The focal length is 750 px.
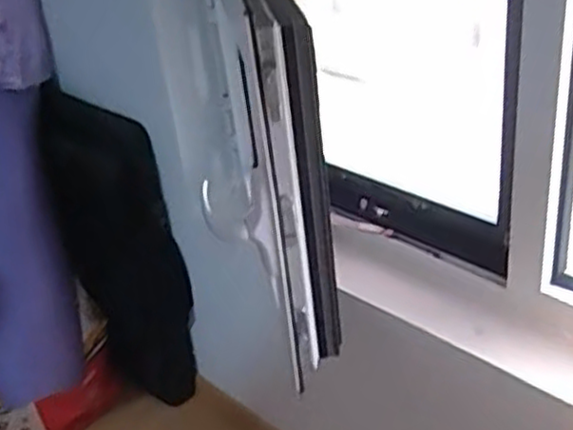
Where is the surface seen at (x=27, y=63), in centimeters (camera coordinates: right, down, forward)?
(-52.4, -30.6, 153.6)

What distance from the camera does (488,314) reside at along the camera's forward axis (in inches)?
40.47

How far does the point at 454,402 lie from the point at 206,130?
2.173 feet

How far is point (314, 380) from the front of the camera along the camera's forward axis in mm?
1303

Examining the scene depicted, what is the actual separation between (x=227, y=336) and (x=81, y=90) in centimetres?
56.7

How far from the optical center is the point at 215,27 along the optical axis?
129.2 centimetres

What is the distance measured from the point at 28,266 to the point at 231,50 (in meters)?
0.580

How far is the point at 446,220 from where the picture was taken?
1.164m

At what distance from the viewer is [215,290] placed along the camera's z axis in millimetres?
1418

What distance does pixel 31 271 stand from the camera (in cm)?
145.4

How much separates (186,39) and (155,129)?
0.175m

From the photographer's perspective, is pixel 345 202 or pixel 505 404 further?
pixel 345 202

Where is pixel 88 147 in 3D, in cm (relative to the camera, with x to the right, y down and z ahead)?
(-40.2, -13.6, 154.3)

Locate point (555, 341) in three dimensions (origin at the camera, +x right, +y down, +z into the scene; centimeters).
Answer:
(34.9, 16.3, 96.8)

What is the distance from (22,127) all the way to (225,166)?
429 millimetres

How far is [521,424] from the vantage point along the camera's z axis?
3.227 ft

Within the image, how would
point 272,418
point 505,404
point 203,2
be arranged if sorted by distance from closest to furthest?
point 505,404, point 203,2, point 272,418

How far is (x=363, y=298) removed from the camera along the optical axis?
1.112 metres

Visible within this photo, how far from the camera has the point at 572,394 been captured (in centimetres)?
90.0

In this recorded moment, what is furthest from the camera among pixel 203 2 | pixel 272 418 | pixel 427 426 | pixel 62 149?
pixel 62 149

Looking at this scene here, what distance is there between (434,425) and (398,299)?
202mm

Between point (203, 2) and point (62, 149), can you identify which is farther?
point (62, 149)

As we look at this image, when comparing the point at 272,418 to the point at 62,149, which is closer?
the point at 272,418
